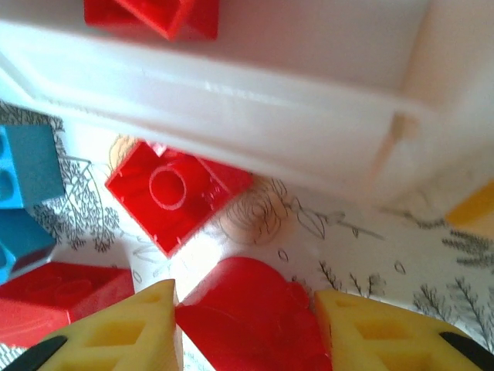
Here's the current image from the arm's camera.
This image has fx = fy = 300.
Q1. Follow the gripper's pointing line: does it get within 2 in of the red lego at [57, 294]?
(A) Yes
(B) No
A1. B

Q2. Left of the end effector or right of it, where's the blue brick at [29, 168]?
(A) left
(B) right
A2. A

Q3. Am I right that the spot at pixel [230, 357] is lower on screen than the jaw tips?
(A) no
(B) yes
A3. B

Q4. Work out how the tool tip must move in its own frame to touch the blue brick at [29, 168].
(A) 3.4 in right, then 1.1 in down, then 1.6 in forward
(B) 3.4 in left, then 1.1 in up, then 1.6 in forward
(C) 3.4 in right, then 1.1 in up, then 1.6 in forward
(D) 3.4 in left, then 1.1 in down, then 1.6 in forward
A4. B

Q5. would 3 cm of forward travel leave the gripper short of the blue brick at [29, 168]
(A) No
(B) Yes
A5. B

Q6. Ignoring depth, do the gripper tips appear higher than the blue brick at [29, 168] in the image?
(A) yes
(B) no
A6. B

